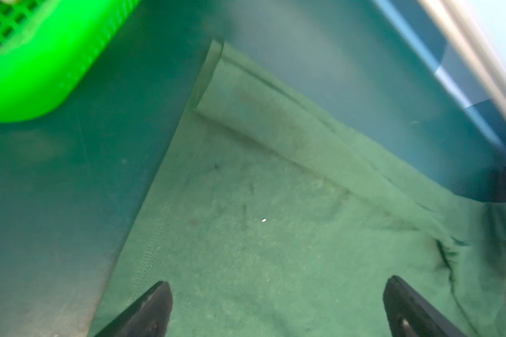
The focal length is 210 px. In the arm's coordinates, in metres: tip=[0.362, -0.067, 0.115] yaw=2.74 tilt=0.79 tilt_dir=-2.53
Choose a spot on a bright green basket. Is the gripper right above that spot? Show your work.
Bright green basket: at (44, 69)
Spot straight below the gripper: (217, 240)
Gap right in the picture: about -0.088 m
Gap up in the picture: about 0.077 m
Picture right, in the arm's axes = (cos(yaw), sin(yaw)) = (cos(2.74), sin(2.74)) = (-0.920, 0.391)
Picture up, in the arm's axes = (-sin(yaw), cos(yaw)) = (-0.391, -0.920)
Move = gap right * picture right + gap up * picture up = -0.088 * (-0.920, 0.391) + 0.077 * (-0.391, -0.920) = (0.051, -0.105) m
Target = tip + move = (0.362, -0.067) + (0.051, -0.105) = (0.413, -0.172) m
Length of the move = sqrt(0.051^2 + (-0.105)^2) = 0.117 m
Lined up (within 0.02 m)? 0.117 >= 0.02, so no
